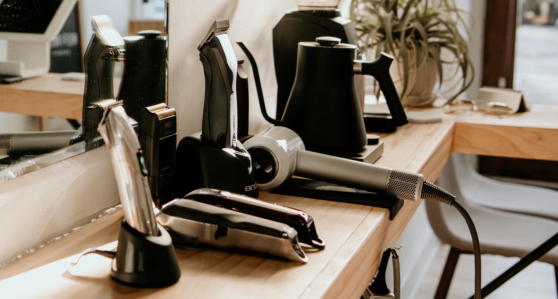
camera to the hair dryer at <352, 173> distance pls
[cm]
Depth: 97.9 centimeters.

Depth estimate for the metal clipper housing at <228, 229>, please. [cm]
Its depth is about 81.0 centimeters.

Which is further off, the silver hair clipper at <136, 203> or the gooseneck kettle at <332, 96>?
The gooseneck kettle, it's more distant.

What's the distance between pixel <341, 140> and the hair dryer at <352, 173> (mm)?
About 131 millimeters, straight-line.

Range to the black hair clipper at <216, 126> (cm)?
Around 93.0 centimeters.

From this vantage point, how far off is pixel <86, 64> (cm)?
87.9 centimeters.

